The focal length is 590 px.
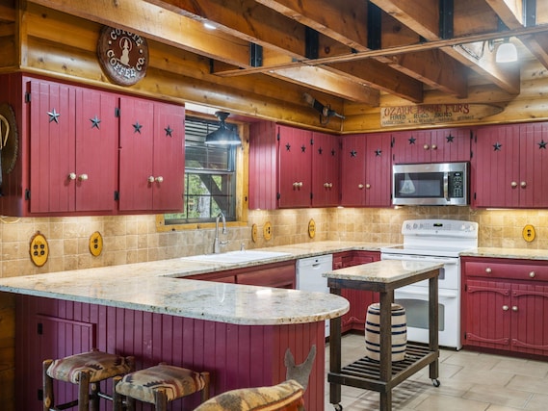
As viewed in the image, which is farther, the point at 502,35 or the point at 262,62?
the point at 262,62

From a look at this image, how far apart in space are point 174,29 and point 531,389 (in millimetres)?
3702

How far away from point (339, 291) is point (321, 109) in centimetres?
256

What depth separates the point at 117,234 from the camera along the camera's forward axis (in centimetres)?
443

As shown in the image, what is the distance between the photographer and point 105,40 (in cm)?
384

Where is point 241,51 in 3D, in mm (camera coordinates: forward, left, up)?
(4189, 232, 1090)

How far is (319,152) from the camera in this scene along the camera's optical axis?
6.38 meters

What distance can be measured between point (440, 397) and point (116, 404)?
2547mm

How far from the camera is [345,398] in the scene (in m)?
4.36

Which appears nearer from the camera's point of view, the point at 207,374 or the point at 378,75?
the point at 207,374

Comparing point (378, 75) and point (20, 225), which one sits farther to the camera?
point (378, 75)

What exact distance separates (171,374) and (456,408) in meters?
2.30

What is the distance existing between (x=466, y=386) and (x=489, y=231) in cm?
203

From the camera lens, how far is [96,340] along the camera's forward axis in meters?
3.37

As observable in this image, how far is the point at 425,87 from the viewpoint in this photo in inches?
240

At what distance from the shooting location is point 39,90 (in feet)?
11.6

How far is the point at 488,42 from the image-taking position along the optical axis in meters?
4.47

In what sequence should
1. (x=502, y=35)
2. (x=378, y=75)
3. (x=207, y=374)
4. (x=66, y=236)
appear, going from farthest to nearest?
(x=378, y=75)
(x=66, y=236)
(x=502, y=35)
(x=207, y=374)

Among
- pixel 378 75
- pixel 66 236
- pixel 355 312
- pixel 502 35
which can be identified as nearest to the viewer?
pixel 502 35

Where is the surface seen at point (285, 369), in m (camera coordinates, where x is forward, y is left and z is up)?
(2.74, -0.05, -0.76)

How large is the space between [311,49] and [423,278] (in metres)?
1.87

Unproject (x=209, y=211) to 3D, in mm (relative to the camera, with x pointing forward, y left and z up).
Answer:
(5496, 598, -54)

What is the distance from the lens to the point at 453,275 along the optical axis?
5.63 m
